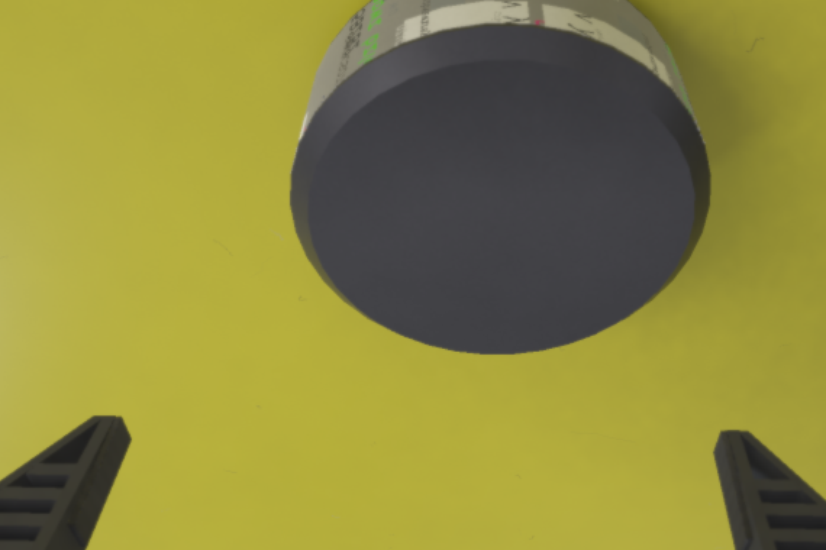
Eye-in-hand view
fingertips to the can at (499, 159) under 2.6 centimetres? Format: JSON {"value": false}
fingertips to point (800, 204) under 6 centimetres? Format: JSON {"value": false}
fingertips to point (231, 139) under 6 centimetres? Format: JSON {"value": false}
